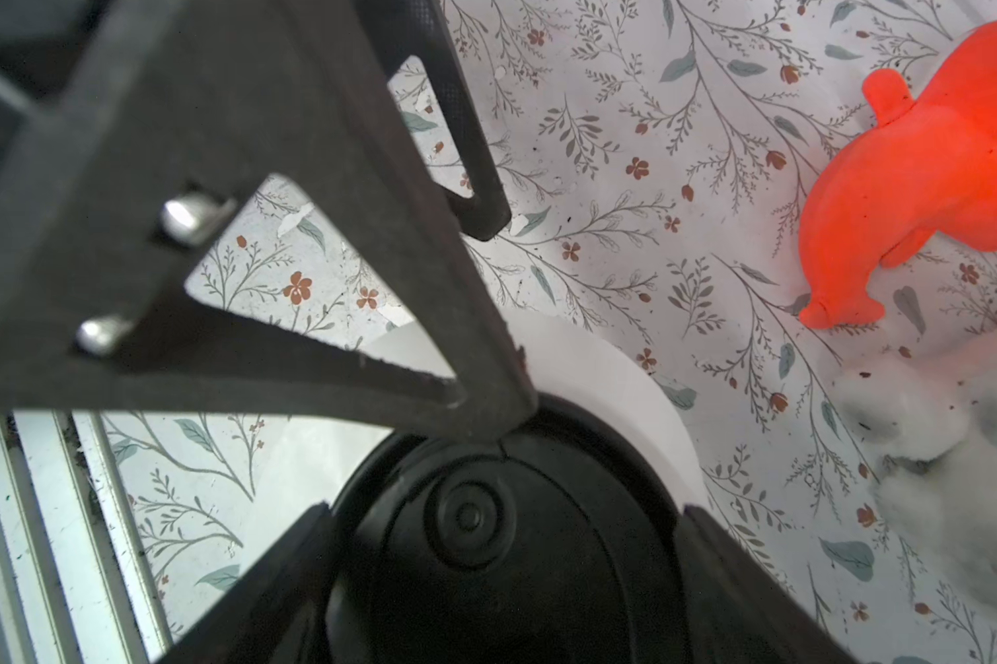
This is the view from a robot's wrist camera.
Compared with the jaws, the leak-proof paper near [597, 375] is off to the right.
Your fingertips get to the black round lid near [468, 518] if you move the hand one centimetre left, one centimetre up and zero centimetres back.
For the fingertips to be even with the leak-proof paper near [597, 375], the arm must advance three centimetres.
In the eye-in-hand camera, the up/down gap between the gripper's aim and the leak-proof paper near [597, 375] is two centimetres up.
